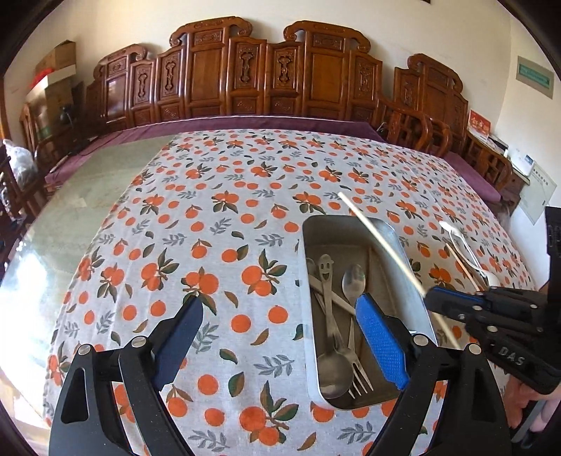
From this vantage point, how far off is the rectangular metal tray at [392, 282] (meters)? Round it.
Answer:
Roughly 0.25 meters.
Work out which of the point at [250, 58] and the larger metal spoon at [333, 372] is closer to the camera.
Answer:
Looks like the larger metal spoon at [333, 372].
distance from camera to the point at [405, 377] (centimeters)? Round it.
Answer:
Looks like 6 centimeters.
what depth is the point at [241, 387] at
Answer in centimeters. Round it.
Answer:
17 centimeters or so.
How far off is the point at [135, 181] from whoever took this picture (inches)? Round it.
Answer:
15 inches, roughly.
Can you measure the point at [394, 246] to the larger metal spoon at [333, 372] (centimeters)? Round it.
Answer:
About 17 centimeters, straight-line.
